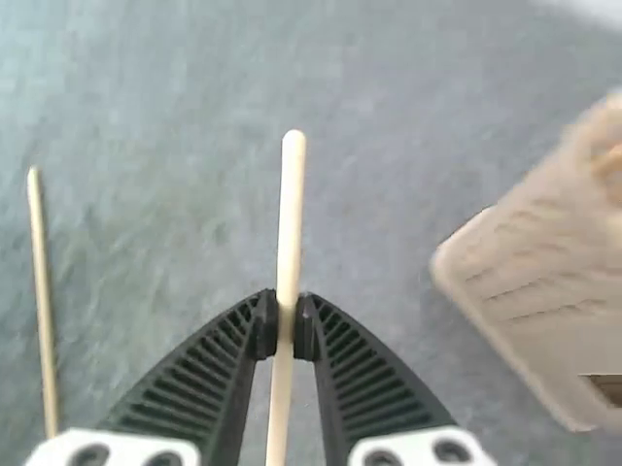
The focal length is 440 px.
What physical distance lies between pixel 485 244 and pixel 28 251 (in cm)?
28.7

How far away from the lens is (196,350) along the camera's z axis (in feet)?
0.33

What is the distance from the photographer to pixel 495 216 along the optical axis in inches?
8.27

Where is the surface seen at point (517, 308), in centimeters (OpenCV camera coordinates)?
(10.4, 3.9, 23.1)

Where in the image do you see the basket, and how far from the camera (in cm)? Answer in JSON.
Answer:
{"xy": [544, 282], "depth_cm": 19.7}

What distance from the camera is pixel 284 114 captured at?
0.34 metres

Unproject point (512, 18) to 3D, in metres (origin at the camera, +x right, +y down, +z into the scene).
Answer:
(0.163, -0.182, 0.373)

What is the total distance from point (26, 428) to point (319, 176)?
0.796ft

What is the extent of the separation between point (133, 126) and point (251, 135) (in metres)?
0.09

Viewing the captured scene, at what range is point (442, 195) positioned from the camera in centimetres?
32.1

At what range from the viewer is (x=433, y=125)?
0.34 meters

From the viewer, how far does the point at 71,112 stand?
1.076ft

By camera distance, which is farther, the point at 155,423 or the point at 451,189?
the point at 451,189

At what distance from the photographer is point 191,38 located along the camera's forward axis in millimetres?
353

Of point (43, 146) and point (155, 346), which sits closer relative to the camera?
point (155, 346)

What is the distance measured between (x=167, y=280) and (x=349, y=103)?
18.8 cm

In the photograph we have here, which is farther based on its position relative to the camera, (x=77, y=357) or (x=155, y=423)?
(x=77, y=357)

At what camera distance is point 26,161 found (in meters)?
0.31

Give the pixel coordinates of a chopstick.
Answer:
(290, 204)
